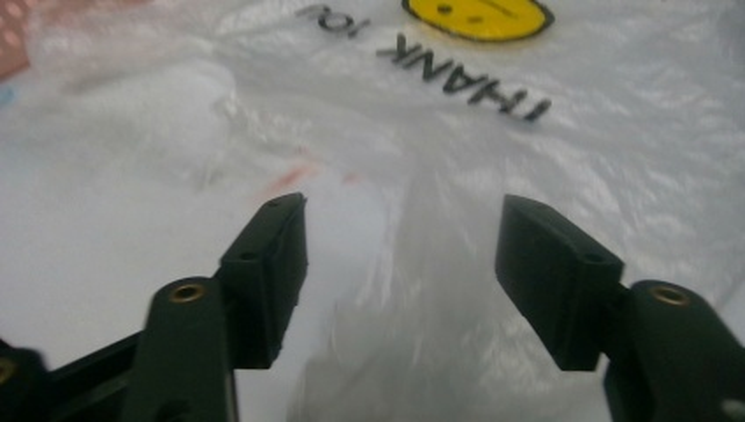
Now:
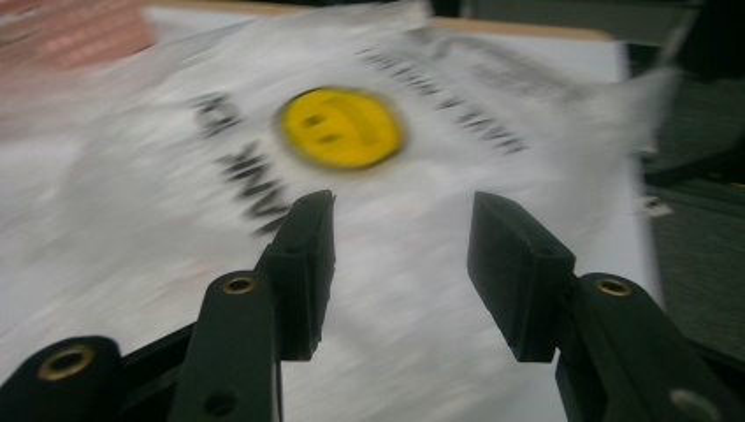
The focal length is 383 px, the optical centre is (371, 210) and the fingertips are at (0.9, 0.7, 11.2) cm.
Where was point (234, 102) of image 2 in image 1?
[341, 10]
